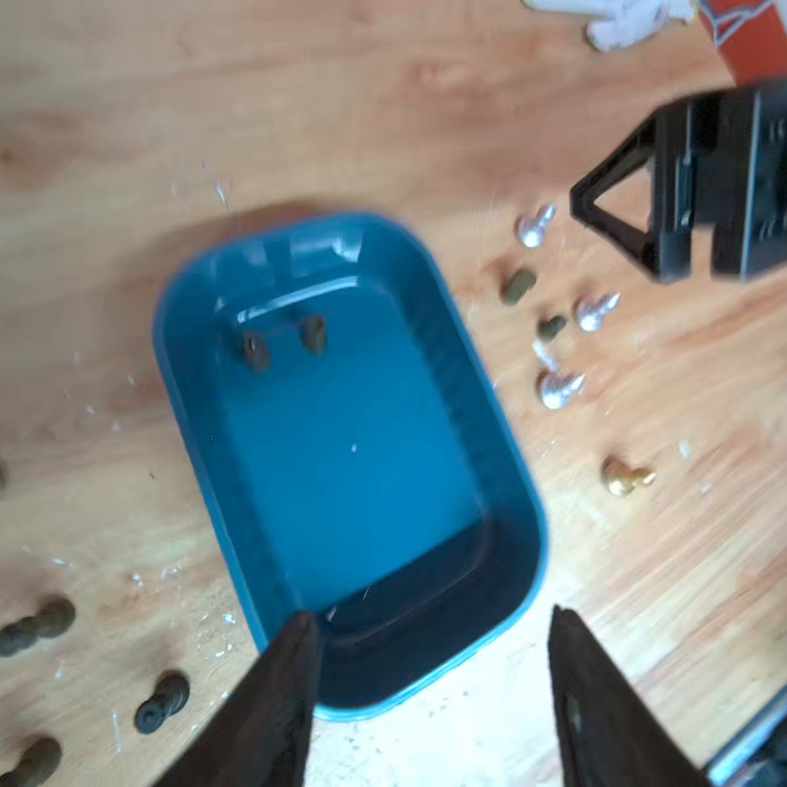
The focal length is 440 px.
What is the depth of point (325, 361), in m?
0.31
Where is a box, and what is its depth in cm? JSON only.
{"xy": [349, 464], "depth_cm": 29.6}
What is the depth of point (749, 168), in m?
0.17
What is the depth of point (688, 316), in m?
0.40
